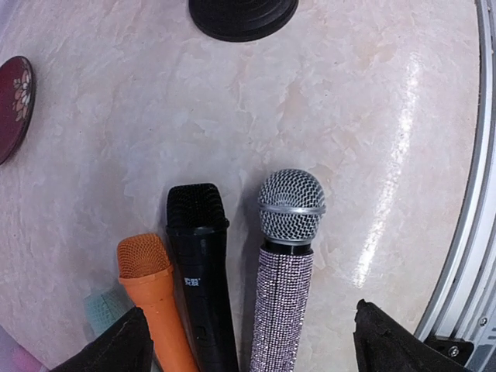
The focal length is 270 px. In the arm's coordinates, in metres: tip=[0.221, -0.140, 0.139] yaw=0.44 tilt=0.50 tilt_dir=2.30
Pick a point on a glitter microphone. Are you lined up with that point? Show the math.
Glitter microphone: at (291, 203)
Spot straight below the gripper: (271, 262)
Gap right in the picture: about 0.015 m
Gap up in the picture: about 0.041 m
Picture right, in the arm's axes = (cos(yaw), sin(yaw)) = (cos(0.44), sin(0.44)) = (0.905, 0.426)
Picture up, in the arm's axes = (-sin(yaw), cos(yaw)) = (-0.426, 0.905)
Move = gap right * picture right + gap up * picture up = 0.015 * (0.905, 0.426) + 0.041 * (-0.426, 0.905) = (-0.004, 0.043) m
Target = tip + move = (0.221, -0.140) + (-0.004, 0.043) = (0.217, -0.097) m
Length of the move = sqrt((-0.004)^2 + 0.043^2) = 0.043 m
Lined up (within 0.02 m)? 0.043 >= 0.02, so no
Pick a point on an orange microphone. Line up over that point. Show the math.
Orange microphone: at (145, 269)
Spot straight below the gripper: (271, 262)
Gap right in the picture: about -0.099 m
Gap up in the picture: about -0.010 m
Picture right, in the arm's axes = (cos(yaw), sin(yaw)) = (cos(0.44), sin(0.44)) = (0.905, 0.426)
Picture up, in the arm's axes = (-sin(yaw), cos(yaw)) = (-0.426, 0.905)
Move = gap right * picture right + gap up * picture up = -0.099 * (0.905, 0.426) + (-0.010) * (-0.426, 0.905) = (-0.085, -0.051) m
Target = tip + move = (0.221, -0.140) + (-0.085, -0.051) = (0.136, -0.191) m
Length of the move = sqrt((-0.085)^2 + (-0.051)^2) = 0.099 m
Lined up before moving (within 0.02 m)? 0.099 >= 0.02, so no
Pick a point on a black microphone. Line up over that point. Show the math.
Black microphone: at (197, 222)
Spot straight below the gripper: (271, 262)
Gap right in the picture: about -0.051 m
Gap up in the picture: about 0.027 m
Picture right, in the arm's axes = (cos(yaw), sin(yaw)) = (cos(0.44), sin(0.44)) = (0.905, 0.426)
Picture up, in the arm's axes = (-sin(yaw), cos(yaw)) = (-0.426, 0.905)
Move = gap right * picture right + gap up * picture up = -0.051 * (0.905, 0.426) + 0.027 * (-0.426, 0.905) = (-0.058, 0.003) m
Target = tip + move = (0.221, -0.140) + (-0.058, 0.003) = (0.163, -0.137) m
Length of the move = sqrt((-0.058)^2 + 0.003^2) = 0.058 m
Lined up before moving (within 0.02 m)? 0.058 >= 0.02, so no
